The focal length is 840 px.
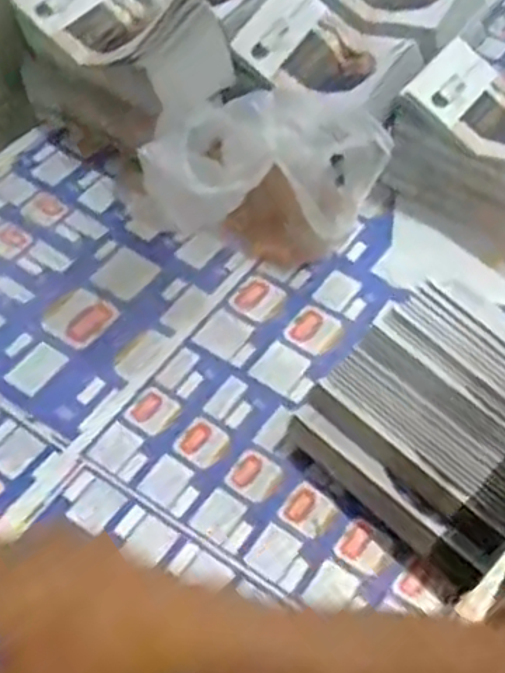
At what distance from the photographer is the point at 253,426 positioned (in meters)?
0.679

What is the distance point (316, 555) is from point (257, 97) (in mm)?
347

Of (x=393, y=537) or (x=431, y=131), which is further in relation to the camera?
(x=431, y=131)

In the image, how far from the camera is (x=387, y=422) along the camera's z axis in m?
0.641

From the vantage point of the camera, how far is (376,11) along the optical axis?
0.912 metres

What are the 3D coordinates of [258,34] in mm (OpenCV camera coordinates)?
(6, -309, 846)

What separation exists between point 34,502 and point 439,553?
0.968 feet

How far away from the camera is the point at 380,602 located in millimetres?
603

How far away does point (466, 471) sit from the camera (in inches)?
24.15

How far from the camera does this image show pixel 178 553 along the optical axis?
2.044ft

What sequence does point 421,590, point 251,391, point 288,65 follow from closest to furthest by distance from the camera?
point 421,590, point 251,391, point 288,65

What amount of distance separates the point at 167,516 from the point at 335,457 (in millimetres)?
132

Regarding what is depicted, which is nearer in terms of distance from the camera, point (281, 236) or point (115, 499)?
point (115, 499)

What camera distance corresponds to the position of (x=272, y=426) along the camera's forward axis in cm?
67.0

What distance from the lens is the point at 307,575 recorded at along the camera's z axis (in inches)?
24.17

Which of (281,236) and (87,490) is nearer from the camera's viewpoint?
(87,490)

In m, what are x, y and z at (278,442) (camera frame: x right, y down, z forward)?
(0.021, 0.083, 0.668)

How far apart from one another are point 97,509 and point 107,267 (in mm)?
230

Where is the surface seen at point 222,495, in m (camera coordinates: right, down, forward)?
(-0.022, 0.119, 0.647)

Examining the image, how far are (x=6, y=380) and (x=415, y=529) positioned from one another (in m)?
0.345

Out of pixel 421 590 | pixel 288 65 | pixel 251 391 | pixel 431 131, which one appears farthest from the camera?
pixel 288 65

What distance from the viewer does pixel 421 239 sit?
0.801 meters

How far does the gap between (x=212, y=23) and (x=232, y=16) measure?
73mm
